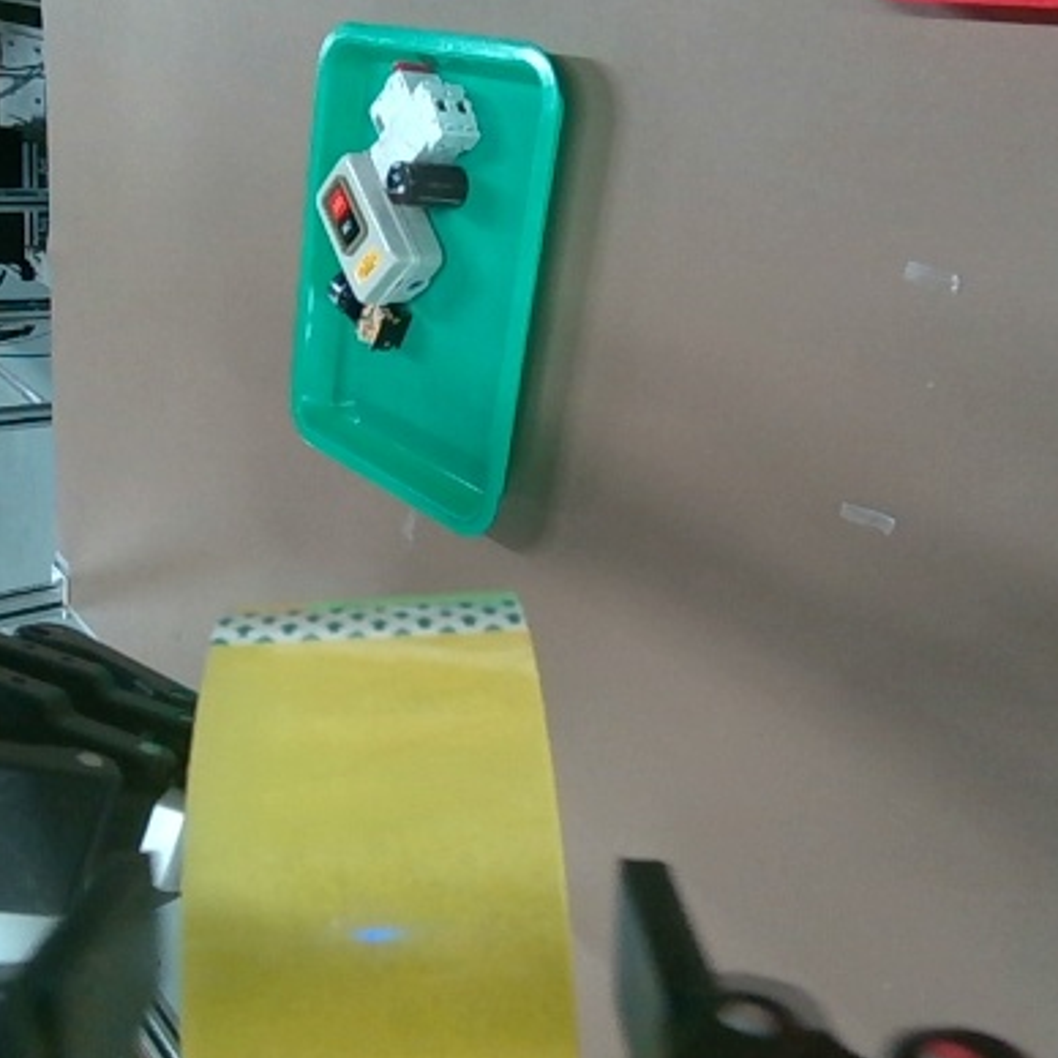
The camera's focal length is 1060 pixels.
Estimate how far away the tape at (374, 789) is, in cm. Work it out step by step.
Actual span ≈ 5.1 cm
Edges: (181, 900), (564, 879)
Span in pixels = √((564 − 181)² + (900 − 879)²) = 384 px
Depth = focal length × actual span / span in pixels = 1060 × 5.1 / 384 = 14.1 cm
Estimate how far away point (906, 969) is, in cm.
58.6
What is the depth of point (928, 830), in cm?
56.2
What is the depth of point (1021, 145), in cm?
47.4
